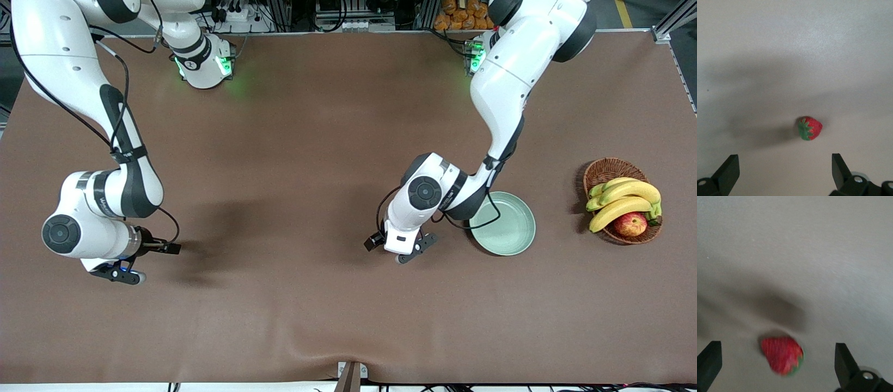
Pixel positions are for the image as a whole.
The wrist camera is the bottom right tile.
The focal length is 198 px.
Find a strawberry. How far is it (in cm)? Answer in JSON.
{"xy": [782, 355], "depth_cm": 17.3}
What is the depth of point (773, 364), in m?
0.17
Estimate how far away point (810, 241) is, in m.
0.17
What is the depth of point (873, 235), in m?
0.17
